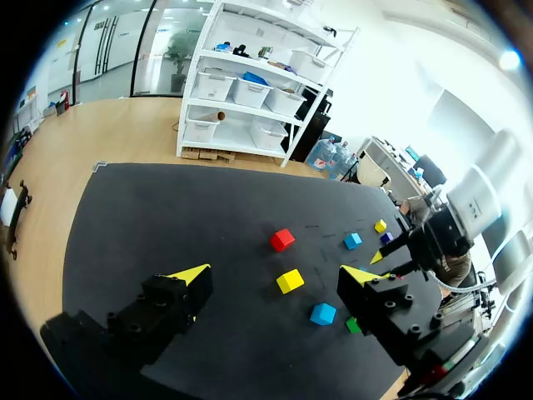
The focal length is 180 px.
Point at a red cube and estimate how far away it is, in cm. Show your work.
Position in the image: (281, 239)
Edge pixels: (273, 246), (290, 233)
Apparent size = √((290 − 273)² + (246 − 233)²) = 21 px
Real size ≈ 3.9 cm
Distance from the camera = focal length × real size / apparent size = 180 × 3.9 / 21 = 33.4 cm
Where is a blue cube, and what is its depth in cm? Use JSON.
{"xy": [322, 314], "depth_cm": 24.2}
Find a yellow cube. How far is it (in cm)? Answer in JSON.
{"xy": [289, 281], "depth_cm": 26.6}
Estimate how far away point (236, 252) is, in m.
0.297
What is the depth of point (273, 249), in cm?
33.1
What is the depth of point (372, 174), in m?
1.573
